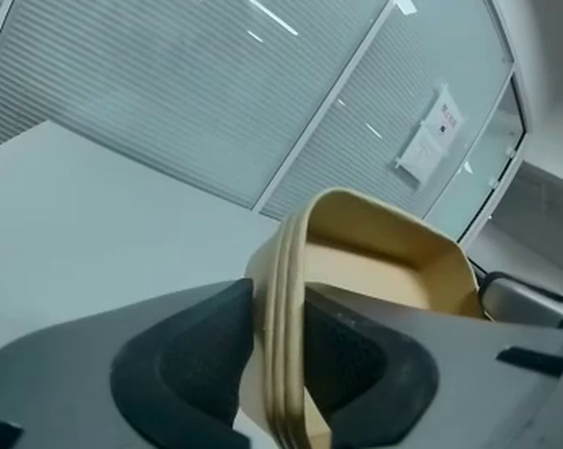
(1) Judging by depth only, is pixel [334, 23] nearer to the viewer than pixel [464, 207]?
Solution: yes
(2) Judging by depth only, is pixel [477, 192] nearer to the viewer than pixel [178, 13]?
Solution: no
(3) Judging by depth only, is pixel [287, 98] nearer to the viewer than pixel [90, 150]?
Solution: no
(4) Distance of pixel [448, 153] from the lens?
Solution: 126.6 centimeters
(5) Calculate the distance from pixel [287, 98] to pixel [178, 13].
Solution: 44.6 centimeters
